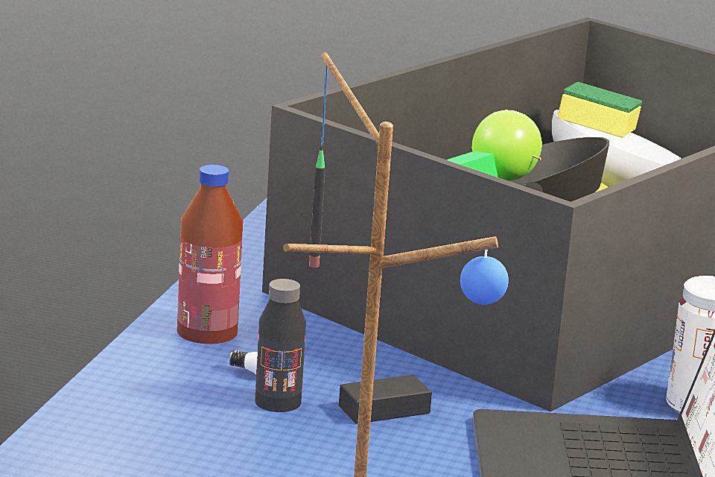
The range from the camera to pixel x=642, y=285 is 212 cm.
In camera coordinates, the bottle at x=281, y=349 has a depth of 199 cm.
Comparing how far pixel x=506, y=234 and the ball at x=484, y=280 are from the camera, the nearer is the ball at x=484, y=280.
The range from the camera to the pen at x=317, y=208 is 180 cm.
